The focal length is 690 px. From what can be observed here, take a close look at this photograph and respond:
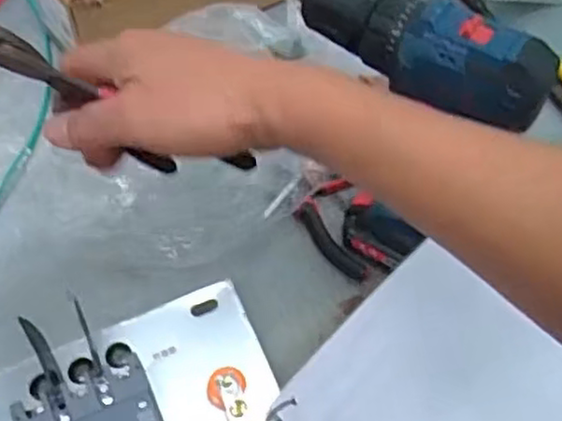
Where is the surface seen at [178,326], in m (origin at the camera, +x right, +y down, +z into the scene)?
(-0.070, 0.080, 0.480)

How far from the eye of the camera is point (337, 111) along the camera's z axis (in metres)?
0.317

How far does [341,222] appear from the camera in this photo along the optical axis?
54.2cm

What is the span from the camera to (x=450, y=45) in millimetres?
379

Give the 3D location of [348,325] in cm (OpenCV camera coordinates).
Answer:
(4.6, 7.7, 46.1)

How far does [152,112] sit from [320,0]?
0.141 meters

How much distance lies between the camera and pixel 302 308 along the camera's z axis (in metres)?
0.522

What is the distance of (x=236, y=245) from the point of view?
54.2 cm

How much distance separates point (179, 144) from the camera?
34.5 centimetres

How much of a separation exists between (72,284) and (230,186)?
14.0 centimetres

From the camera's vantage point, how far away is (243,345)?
0.481 meters

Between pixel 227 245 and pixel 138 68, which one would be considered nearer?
pixel 138 68

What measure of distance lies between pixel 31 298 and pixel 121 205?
9.5 cm

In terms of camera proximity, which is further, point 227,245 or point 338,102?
point 227,245

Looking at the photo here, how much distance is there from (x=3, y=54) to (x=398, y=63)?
210mm

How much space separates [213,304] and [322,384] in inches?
3.73

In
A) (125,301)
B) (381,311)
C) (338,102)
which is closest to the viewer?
(338,102)

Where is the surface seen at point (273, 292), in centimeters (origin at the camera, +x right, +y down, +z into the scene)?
(-0.5, 6.3, 52.9)

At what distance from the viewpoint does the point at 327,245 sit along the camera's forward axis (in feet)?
1.795

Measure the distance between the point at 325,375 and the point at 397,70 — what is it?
203mm

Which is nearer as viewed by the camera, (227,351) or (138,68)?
(138,68)

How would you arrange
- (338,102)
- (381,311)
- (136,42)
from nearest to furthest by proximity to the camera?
(338,102), (136,42), (381,311)

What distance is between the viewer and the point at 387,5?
0.400m
